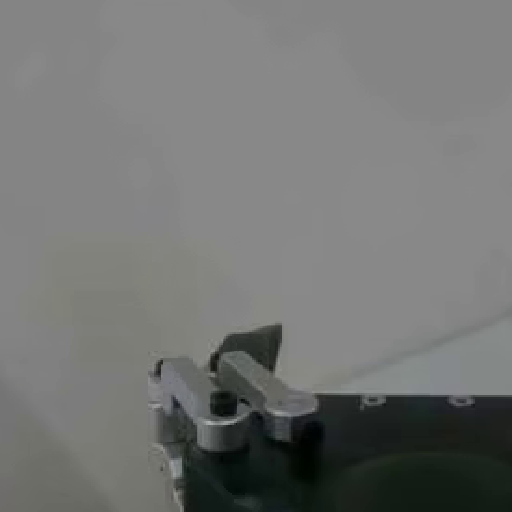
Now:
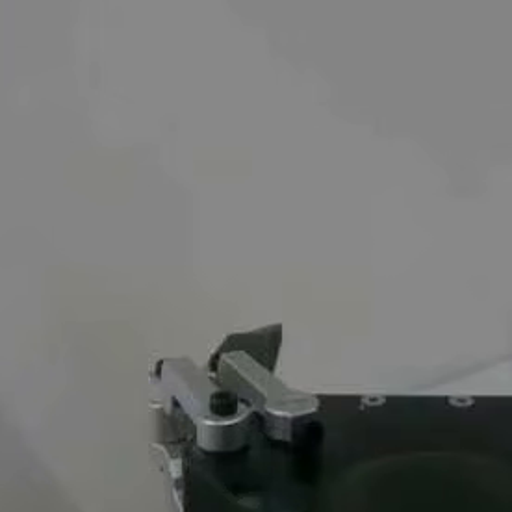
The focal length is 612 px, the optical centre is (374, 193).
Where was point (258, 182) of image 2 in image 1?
[259, 148]
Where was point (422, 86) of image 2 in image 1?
[418, 48]
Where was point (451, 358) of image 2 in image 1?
[453, 317]
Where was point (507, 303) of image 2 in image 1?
[506, 261]
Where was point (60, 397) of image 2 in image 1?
[70, 367]
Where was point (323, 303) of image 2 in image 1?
[326, 266]
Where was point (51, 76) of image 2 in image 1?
[47, 48]
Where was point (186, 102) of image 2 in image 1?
[184, 70]
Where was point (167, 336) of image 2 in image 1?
[174, 303]
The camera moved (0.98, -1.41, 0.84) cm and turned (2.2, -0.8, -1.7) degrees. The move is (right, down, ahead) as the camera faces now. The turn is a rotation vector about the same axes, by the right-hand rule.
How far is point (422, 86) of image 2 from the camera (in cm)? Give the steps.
Match in image 1: (418, 48)
Lens distortion: small
Corrected for the turn = (418, 48) rotated by (-2.2, 0.8, 1.7) degrees = (430, 74)
Shift in y = 74 - 86 = -12 px
Pixels from centre = 74 - 193 = -119 px
Depth = (focal length * move down - pixels from centre * move ahead) / shift = (612 * (-1.41) - (-119) * 0.84) / (-12) = (-862.92 - (-99.96)) / (-12) = -762.96 / (-12) = 63.6 cm
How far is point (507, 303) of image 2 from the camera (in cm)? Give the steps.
Match in image 1: (506, 261)
Lens distortion: small
Corrected for the turn = (506, 261) rotated by (-2.2, 0.8, 1.7) degrees = (513, 289)
Shift in y = 289 - 303 = -14 px
Pixels from centre = 289 - 193 = 96 px
Depth = (focal length * move down - pixels from centre * move ahead) / shift = (612 * (-1.41) - 96 * 0.84) / (-14) = (-862.92 - 80.64) / (-14) = -943.56 / (-14) = 67.4 cm
